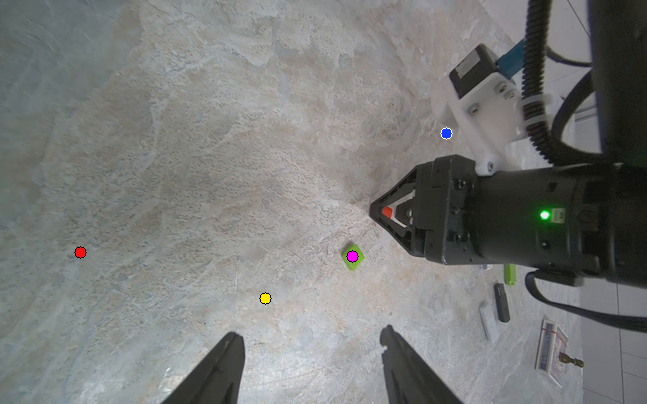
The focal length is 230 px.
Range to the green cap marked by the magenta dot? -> Approximately 8.3 inches.
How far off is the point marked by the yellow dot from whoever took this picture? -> Approximately 7.0 inches.
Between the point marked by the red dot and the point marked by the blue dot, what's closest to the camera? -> The point marked by the red dot.
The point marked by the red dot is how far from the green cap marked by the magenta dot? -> Approximately 7.5 inches.
